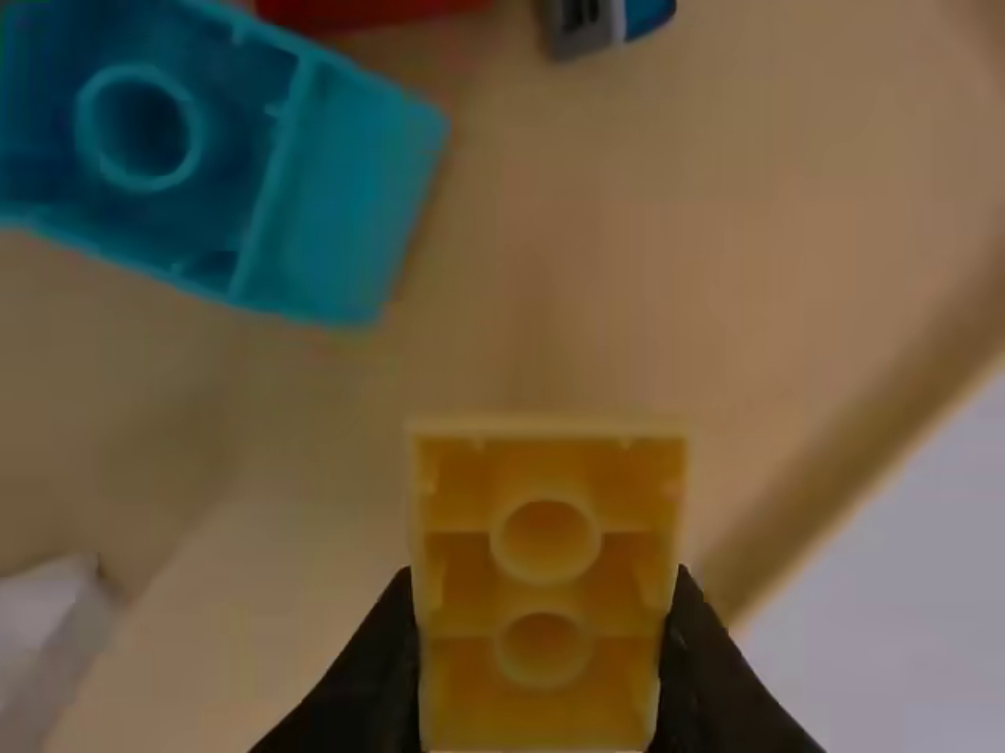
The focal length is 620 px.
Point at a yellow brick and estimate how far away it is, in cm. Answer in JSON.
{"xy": [540, 589], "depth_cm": 7.2}
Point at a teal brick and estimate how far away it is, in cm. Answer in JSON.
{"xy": [339, 190], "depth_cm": 8.0}
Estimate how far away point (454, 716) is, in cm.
5.7
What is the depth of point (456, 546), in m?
0.071
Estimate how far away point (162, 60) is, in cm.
7.5
